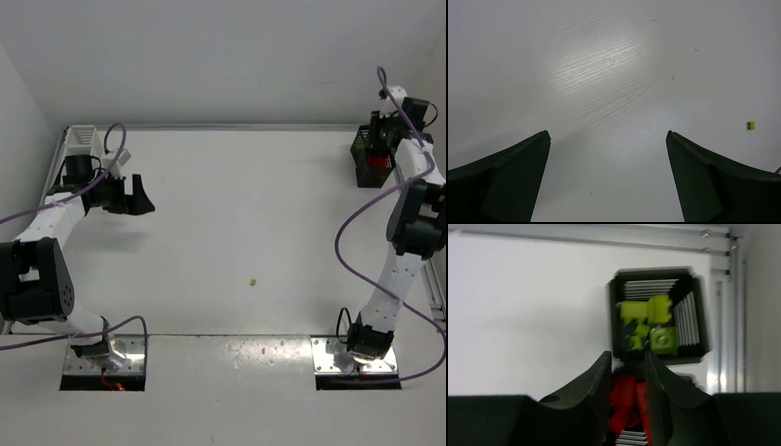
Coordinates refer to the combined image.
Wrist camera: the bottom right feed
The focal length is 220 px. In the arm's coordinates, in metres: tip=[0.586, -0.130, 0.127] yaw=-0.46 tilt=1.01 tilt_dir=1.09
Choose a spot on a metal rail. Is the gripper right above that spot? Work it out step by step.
Metal rail: pixel (589, 235)
Where the gripper would land: (626, 357)
Offset right in the image ≈ -0.051 m
Offset up in the image ≈ 0.173 m
Image right, in the arm's axes = (cos(yaw), sin(yaw)) = (cos(-0.46), sin(-0.46)) = (0.896, -0.444)
Image up, in the arm's axes = (-sin(yaw), cos(yaw)) = (0.444, 0.896)
Move = offset right · image right + offset up · image up = -0.051 · (0.896, -0.444) + 0.173 · (0.444, 0.896) = (0.031, 0.178) m
New position = tip + move = (0.586, -0.130) + (0.031, 0.178) = (0.617, 0.048) m
Distance to move = √(0.031² + 0.178²) = 0.181 m
Lined up (within 0.02 m)? 0.181 ≥ 0.02, so no
